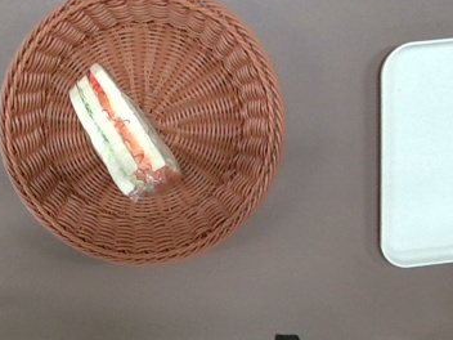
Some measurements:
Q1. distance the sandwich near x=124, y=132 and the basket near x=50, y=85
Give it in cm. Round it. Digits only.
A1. 12

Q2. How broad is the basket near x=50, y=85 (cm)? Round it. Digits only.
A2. 29

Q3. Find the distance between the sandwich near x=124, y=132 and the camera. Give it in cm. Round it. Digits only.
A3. 47

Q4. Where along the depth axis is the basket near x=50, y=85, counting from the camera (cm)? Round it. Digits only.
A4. 54

